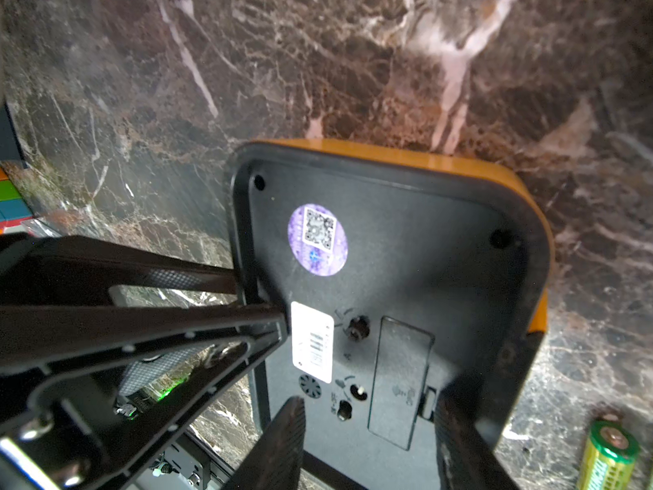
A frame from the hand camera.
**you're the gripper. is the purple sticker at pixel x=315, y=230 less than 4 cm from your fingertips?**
No.

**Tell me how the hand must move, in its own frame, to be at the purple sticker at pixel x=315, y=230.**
Left 1.8 cm / up 5.4 cm / forward 2.0 cm.

